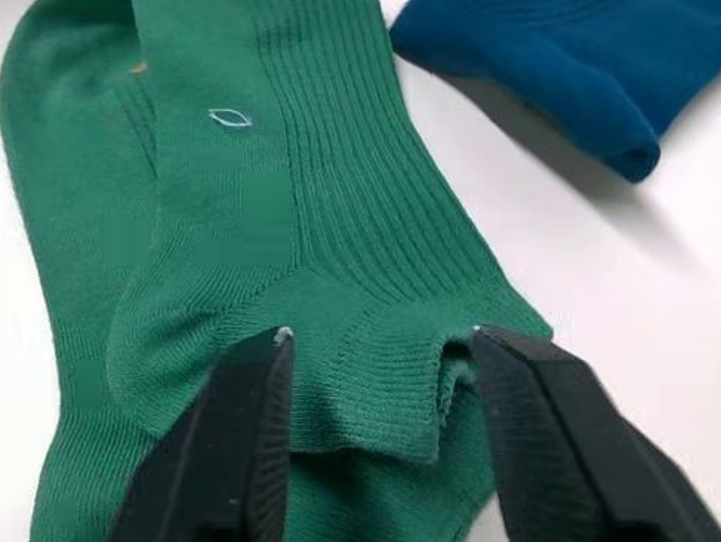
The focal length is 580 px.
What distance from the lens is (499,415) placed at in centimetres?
8.7

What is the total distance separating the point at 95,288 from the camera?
0.139 metres

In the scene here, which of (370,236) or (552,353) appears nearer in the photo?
(552,353)

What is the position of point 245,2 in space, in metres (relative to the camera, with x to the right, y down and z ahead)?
(-0.039, -0.089, 0.192)

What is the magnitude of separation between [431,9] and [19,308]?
0.149 meters

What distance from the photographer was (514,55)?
0.169 meters

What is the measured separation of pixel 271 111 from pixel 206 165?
0.029 metres

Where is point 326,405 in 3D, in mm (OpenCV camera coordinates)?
(-7, 26, 112)

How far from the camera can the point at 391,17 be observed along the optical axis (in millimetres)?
212

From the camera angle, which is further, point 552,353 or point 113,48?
point 113,48

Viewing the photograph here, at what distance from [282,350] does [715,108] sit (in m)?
0.172

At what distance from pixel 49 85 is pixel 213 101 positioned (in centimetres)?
5.6

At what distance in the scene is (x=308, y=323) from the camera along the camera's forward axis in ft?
0.419

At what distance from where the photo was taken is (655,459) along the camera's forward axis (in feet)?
0.212

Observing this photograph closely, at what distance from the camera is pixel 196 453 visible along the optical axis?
0.064m

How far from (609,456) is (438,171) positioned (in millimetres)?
105

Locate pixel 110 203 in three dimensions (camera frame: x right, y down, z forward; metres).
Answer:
(-0.068, -0.018, 0.154)

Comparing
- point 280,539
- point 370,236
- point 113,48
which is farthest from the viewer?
point 113,48

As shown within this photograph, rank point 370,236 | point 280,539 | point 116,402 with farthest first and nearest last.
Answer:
point 370,236 > point 116,402 > point 280,539

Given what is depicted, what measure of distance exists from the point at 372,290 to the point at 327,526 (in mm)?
54

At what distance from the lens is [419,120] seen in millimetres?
185

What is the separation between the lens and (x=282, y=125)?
0.170 m

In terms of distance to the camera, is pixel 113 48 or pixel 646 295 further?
pixel 113 48
